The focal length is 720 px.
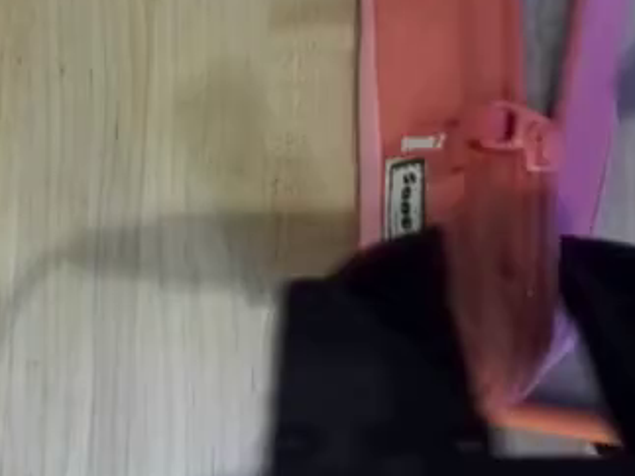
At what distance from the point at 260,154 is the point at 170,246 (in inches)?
1.91

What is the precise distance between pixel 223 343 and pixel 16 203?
9.4 centimetres

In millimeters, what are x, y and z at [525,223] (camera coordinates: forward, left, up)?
(182, -53, 4)

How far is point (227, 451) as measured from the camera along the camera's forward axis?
0.261 metres

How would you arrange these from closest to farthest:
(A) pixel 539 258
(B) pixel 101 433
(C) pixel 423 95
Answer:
(A) pixel 539 258, (C) pixel 423 95, (B) pixel 101 433

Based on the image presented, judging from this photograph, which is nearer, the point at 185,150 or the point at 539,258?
the point at 539,258

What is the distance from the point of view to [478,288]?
0.190m

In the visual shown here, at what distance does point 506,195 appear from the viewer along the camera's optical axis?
0.185 m

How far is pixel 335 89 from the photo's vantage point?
27.6cm

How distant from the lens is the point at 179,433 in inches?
10.31

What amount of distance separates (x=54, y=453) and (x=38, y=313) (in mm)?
50

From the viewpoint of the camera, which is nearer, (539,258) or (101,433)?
(539,258)

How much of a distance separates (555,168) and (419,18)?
6.5 cm

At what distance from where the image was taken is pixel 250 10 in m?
0.280

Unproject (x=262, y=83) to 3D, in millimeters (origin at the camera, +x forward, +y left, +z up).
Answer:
(276, 21, 60)

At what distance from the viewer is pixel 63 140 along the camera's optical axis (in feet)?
0.900

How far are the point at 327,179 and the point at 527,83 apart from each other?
10.1 cm

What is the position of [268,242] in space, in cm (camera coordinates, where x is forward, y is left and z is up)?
(26.9, 1.8, -0.2)

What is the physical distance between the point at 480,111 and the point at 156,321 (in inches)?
5.63

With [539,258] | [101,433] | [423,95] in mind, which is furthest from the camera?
[101,433]

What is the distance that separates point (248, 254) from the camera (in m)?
0.269

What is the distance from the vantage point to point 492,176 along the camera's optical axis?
18.7 cm
